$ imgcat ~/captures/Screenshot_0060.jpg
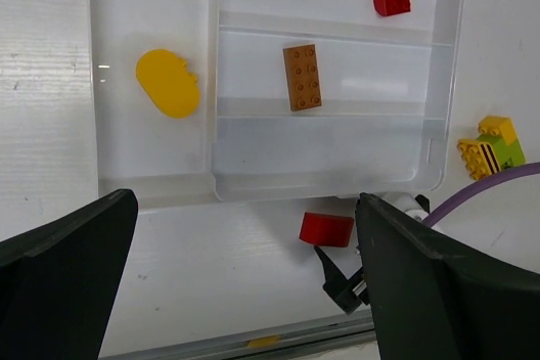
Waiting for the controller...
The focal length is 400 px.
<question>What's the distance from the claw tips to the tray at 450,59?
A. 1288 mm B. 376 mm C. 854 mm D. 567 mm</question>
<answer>B</answer>
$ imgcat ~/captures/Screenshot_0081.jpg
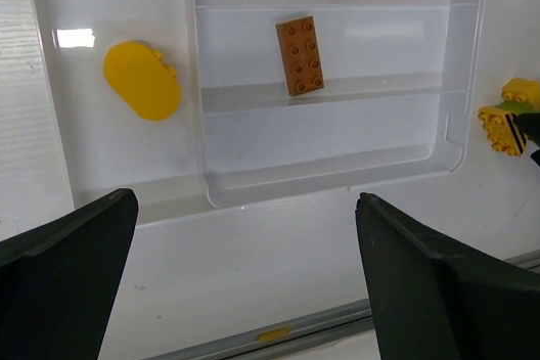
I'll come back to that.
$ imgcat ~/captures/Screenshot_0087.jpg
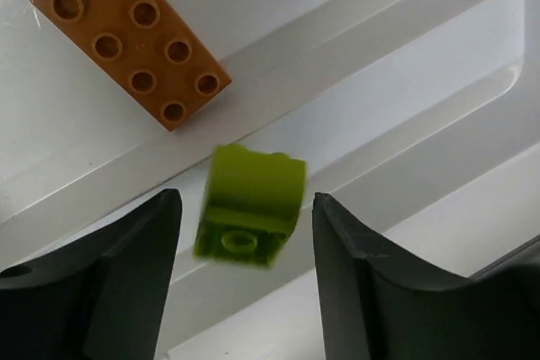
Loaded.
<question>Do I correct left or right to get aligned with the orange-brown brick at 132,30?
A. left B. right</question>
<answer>A</answer>
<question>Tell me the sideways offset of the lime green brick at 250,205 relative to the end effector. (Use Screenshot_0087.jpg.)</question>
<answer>4 mm to the right</answer>
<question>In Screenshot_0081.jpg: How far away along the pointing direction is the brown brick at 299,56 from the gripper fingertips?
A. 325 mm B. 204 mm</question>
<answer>B</answer>
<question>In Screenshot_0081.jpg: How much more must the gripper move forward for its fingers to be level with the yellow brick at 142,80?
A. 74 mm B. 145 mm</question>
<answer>B</answer>
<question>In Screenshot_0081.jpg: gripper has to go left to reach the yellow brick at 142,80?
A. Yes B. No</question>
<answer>A</answer>
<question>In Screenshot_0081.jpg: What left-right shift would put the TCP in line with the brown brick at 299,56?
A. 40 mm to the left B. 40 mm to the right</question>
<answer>B</answer>
